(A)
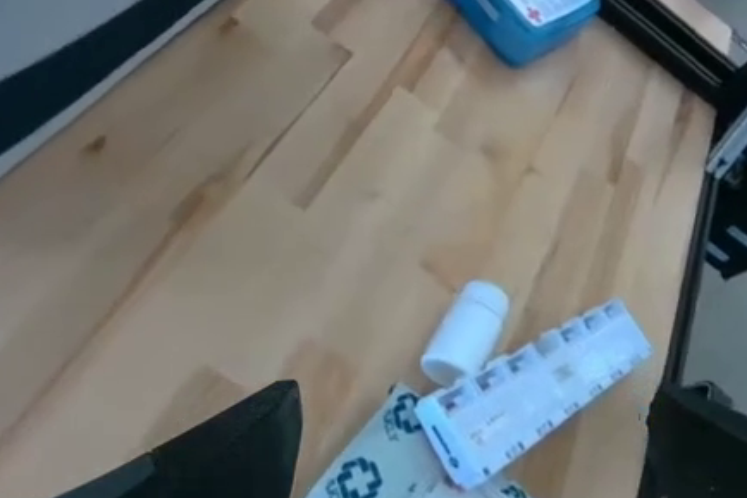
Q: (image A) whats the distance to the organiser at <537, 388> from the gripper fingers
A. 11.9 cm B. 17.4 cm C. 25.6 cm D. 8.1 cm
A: C
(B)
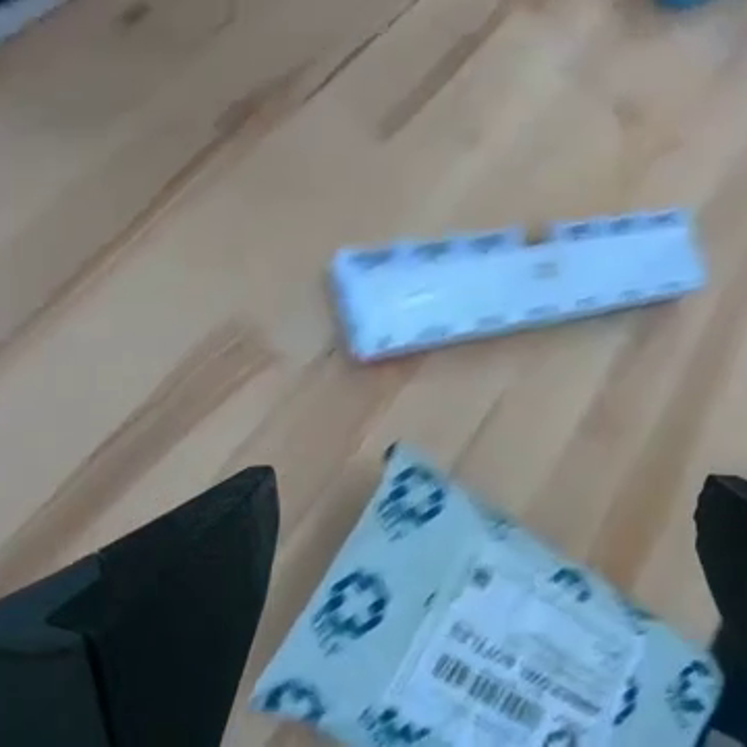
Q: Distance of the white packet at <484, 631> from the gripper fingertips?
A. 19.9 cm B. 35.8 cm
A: A
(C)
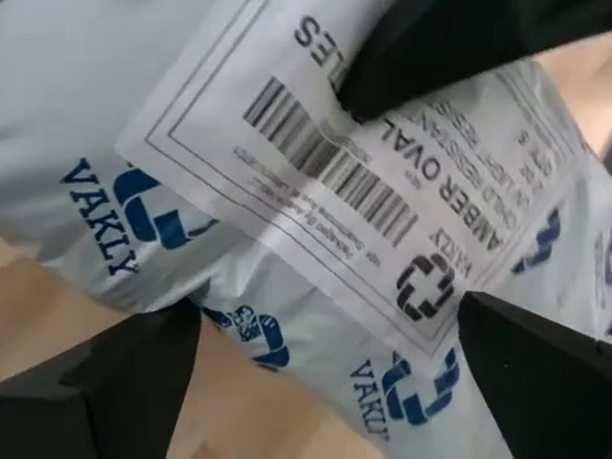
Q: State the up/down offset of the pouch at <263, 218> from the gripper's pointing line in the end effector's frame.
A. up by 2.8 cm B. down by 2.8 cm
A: A
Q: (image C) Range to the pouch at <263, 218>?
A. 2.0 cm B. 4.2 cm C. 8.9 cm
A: C
